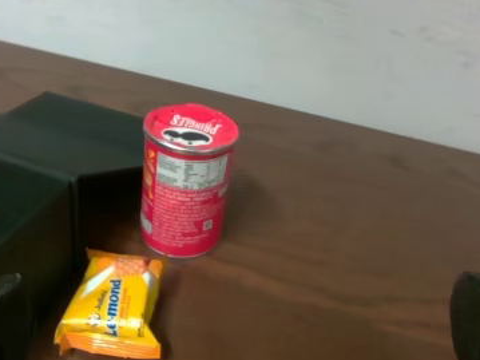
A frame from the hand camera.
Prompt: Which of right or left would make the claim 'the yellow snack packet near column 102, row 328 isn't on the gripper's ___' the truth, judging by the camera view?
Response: Right

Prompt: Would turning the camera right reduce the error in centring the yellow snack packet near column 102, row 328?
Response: No

